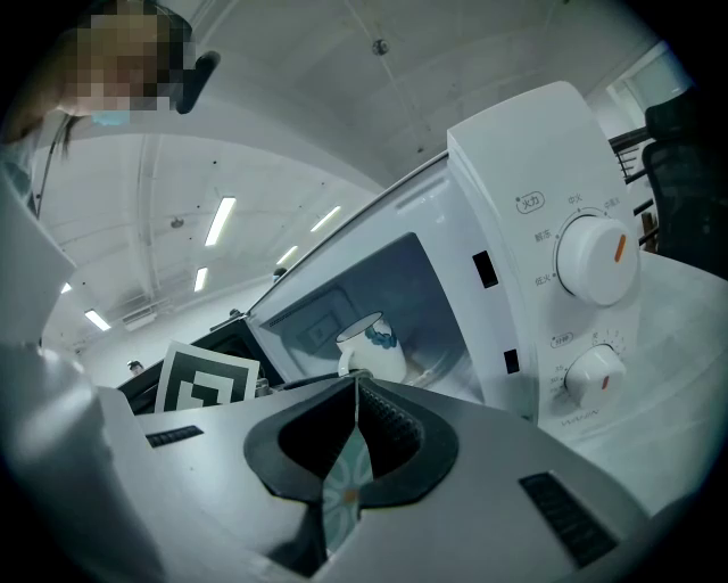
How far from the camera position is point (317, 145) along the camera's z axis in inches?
50.09

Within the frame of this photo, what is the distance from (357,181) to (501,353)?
8.686ft

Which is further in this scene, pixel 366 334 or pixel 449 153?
pixel 366 334

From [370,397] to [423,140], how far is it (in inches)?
177.31

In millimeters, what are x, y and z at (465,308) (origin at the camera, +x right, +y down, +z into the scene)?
(73, 11, 112)

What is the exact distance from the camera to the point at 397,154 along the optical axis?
301.1 cm

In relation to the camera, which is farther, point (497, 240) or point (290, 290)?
point (290, 290)

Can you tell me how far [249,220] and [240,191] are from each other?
0.821m

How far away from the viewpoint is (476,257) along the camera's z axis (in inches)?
3.82

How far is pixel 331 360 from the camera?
1.230 ft

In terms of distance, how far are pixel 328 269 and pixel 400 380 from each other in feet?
0.556

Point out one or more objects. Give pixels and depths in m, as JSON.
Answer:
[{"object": "cup", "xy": [371, 347], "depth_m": 0.198}]

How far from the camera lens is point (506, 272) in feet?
0.277

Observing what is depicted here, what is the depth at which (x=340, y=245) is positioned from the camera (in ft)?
0.448

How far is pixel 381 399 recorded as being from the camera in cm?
7.8

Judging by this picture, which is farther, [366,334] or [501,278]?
[366,334]

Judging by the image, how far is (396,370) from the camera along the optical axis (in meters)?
0.207

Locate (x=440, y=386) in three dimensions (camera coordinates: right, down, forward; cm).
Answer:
(9.6, 11.5, 18.5)
